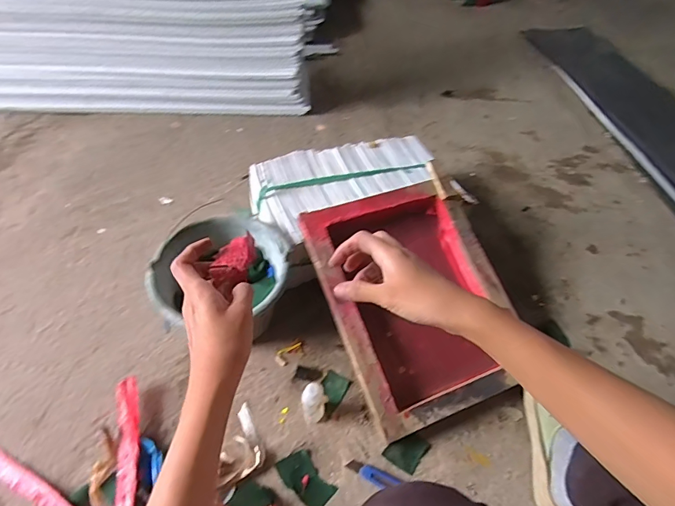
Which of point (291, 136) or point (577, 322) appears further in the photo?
point (291, 136)

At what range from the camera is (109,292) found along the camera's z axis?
898mm

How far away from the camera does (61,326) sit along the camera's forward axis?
2.786 feet

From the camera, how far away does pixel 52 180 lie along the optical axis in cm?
114.1

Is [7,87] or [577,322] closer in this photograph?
[577,322]

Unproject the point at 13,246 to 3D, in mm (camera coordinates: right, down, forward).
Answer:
(-742, -14, 984)

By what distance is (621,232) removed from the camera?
102.7 cm

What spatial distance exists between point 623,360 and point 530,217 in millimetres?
401

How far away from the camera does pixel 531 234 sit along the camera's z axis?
3.399 feet

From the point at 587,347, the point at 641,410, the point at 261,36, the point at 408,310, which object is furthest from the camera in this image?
the point at 261,36

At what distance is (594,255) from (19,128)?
1633 millimetres

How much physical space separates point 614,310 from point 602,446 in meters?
0.73

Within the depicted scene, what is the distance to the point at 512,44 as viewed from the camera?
67.43 inches

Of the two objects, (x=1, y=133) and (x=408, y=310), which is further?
(x=1, y=133)

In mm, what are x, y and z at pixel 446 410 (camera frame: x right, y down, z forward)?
(177, 256, 699)

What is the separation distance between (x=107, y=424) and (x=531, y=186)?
3.582 feet

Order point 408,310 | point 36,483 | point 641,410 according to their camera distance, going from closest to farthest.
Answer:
point 641,410
point 408,310
point 36,483

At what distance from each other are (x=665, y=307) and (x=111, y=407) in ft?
3.68

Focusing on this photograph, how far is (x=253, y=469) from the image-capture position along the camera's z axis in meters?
0.67

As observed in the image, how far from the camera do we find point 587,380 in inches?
11.25

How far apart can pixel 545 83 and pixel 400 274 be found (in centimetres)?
149.1

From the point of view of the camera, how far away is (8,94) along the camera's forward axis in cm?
139.0

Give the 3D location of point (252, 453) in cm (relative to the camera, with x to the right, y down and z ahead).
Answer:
(-13.6, 32.3, 69.1)
